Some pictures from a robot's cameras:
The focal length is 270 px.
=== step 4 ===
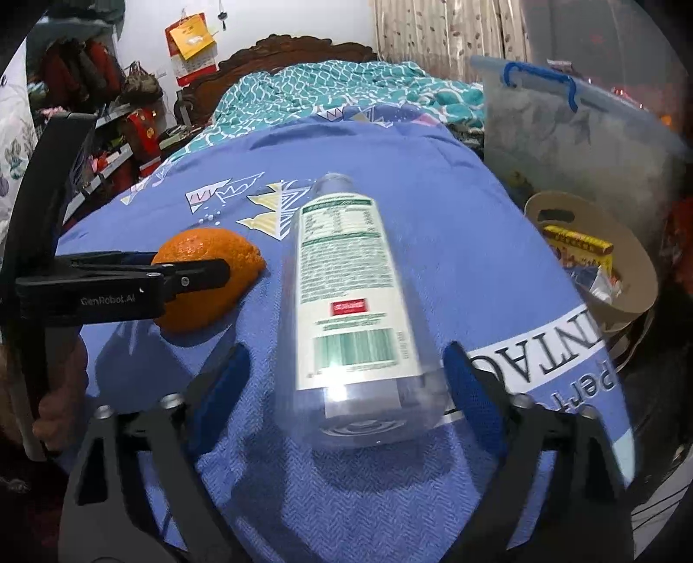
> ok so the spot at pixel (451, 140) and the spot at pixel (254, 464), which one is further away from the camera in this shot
The spot at pixel (451, 140)
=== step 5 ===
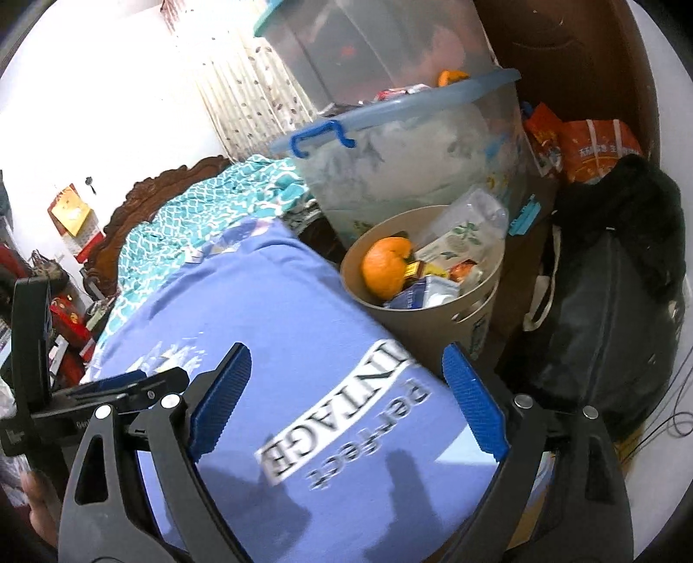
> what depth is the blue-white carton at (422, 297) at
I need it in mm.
Around 289 mm
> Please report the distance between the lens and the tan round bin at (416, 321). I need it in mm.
Around 269 mm
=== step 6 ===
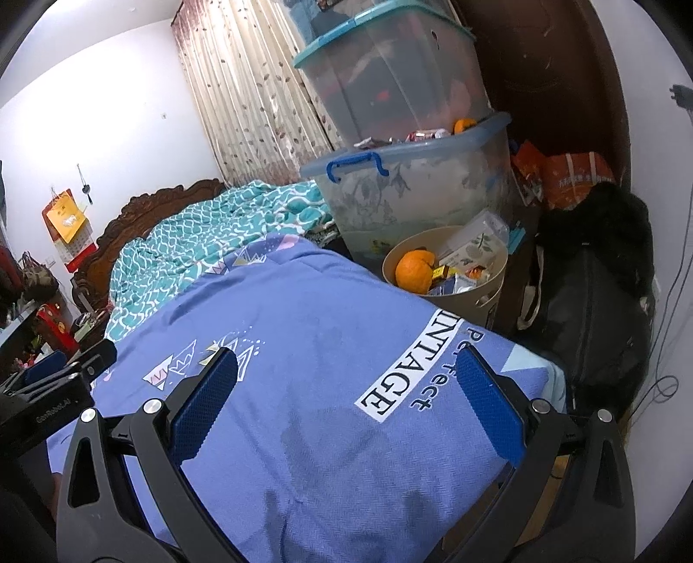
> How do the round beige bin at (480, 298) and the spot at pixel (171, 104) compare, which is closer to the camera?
The round beige bin at (480, 298)
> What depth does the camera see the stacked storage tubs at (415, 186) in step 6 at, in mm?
Around 488 mm
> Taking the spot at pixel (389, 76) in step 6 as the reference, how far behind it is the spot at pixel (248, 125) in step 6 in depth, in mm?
Around 1234 mm
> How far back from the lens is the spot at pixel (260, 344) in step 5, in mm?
Around 281 mm
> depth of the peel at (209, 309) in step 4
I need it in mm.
Around 165 mm
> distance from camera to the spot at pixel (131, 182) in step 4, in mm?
Around 1488 mm
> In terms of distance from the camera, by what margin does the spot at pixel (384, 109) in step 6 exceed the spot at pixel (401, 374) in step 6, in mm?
Around 247 mm
